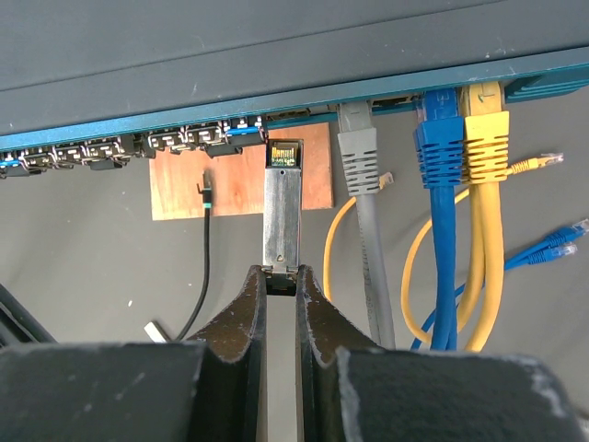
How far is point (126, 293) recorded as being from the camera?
46.7 centimetres

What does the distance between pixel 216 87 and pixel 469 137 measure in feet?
0.275

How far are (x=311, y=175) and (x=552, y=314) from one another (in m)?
0.285

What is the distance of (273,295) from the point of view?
108 mm

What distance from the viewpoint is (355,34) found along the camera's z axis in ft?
0.353

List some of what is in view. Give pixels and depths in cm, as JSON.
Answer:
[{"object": "switch port", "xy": [167, 142], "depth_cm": 13.2}, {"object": "silver module", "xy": [282, 212], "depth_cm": 13.1}, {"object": "brown board", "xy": [240, 189], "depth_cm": 41.8}]

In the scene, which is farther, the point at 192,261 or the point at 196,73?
the point at 192,261

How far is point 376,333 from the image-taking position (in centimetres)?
15.3

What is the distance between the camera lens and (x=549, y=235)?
35.6 cm

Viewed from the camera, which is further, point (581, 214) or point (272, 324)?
point (581, 214)

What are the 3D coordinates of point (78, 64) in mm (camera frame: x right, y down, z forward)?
(-75, -55, 124)

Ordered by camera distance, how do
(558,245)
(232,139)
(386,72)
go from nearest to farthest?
(386,72) < (232,139) < (558,245)

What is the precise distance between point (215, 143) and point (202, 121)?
0.64 inches

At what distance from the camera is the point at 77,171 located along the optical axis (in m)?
0.479

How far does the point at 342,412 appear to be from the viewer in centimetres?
3.1

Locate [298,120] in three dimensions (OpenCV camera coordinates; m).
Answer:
(0.002, -0.042, 0.148)

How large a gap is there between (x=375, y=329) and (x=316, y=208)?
256 millimetres

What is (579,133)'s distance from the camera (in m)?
0.349
